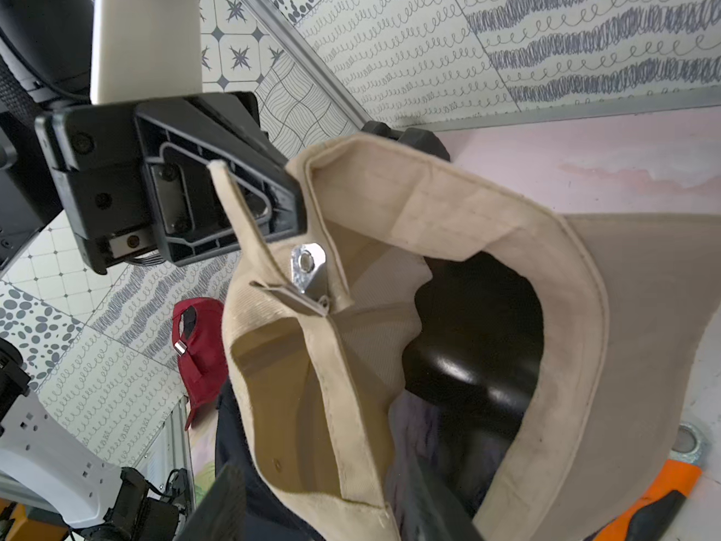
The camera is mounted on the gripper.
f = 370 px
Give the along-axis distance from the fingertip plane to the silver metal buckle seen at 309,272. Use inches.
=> 1.9 inches more.
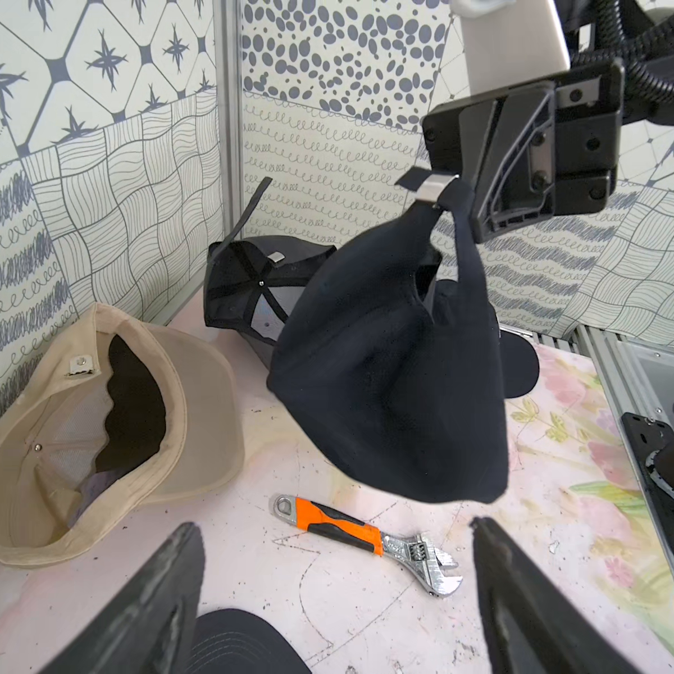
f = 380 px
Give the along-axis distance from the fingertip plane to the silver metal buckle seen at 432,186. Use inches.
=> 5.1 inches more.
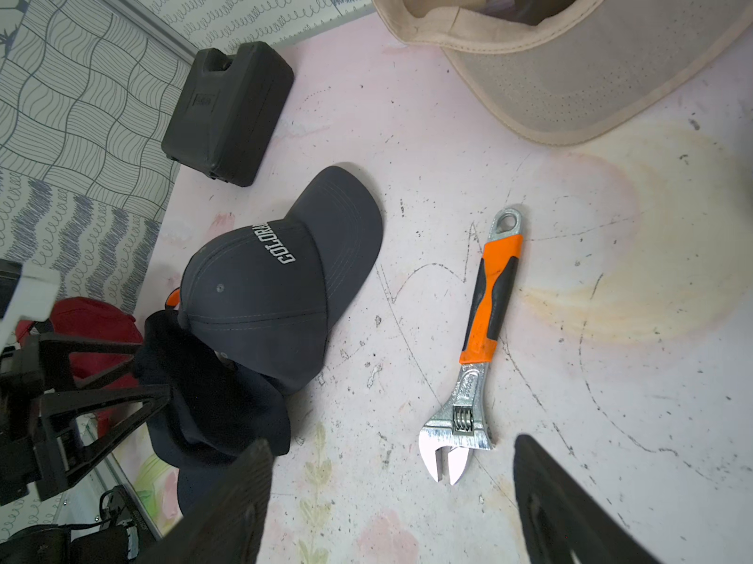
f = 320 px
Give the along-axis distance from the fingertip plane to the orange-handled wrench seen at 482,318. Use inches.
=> 5.5 inches more.
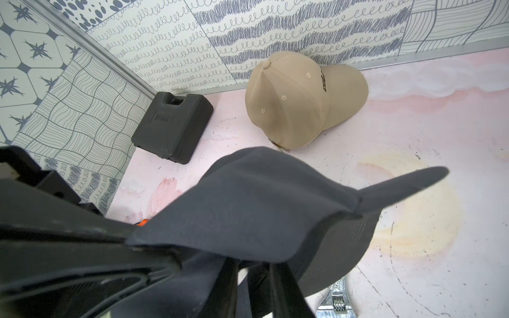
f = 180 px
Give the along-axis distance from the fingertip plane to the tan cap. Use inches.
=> 10.3 inches more.
